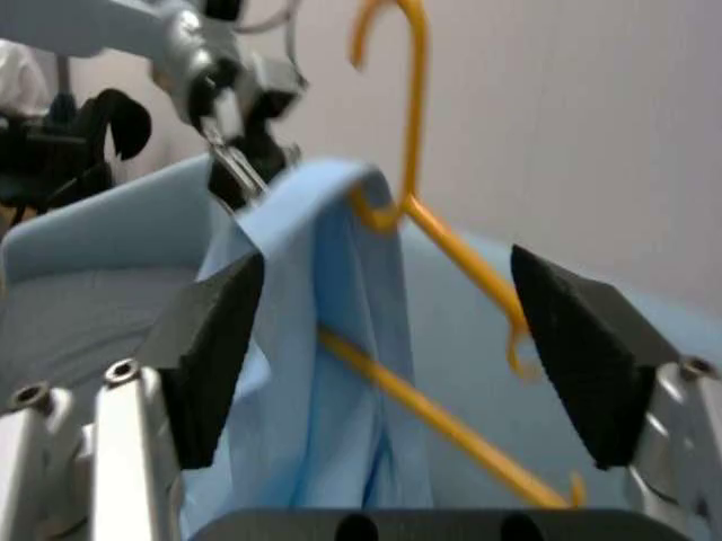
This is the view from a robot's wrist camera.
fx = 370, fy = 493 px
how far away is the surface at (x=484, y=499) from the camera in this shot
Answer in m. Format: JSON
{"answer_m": 0.627}
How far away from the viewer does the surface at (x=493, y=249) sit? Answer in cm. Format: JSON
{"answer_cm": 62.0}
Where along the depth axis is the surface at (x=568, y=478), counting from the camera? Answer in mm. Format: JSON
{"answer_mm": 537}
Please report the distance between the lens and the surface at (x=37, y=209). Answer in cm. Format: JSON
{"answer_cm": 188.8}
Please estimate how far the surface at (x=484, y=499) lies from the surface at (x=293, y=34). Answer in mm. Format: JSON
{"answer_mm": 968}
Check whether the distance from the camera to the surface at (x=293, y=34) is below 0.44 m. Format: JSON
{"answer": false}
